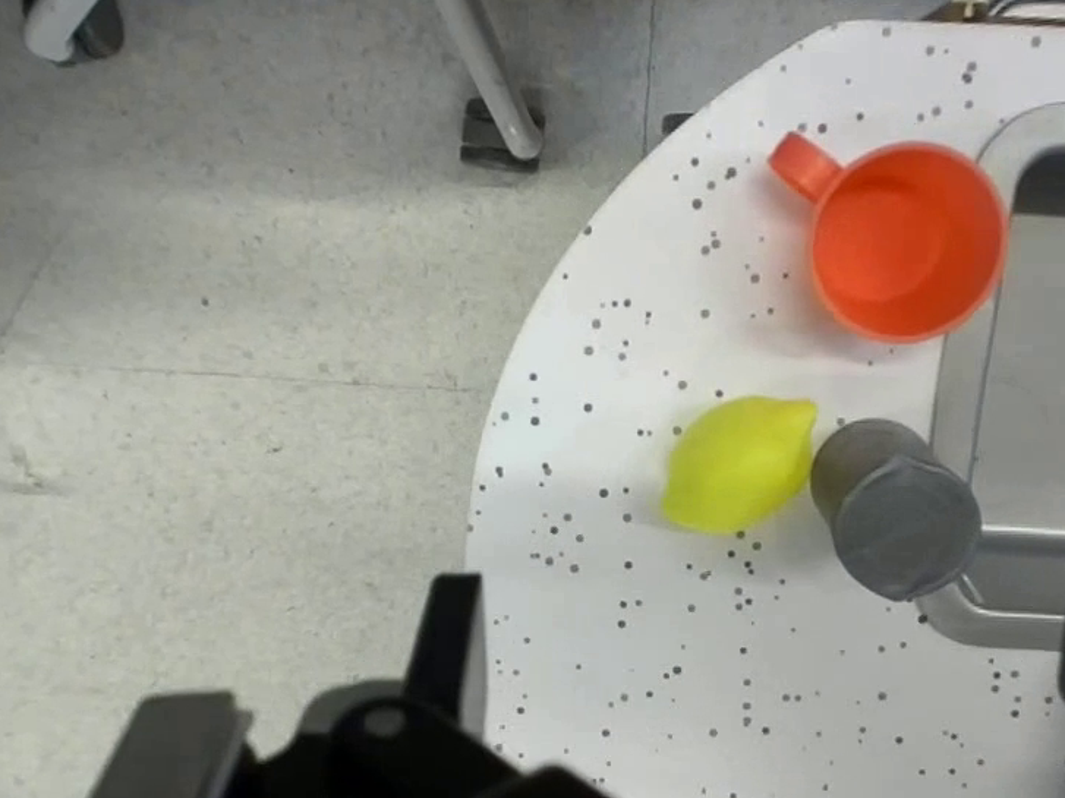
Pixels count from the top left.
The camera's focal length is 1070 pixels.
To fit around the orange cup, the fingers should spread 6 cm.
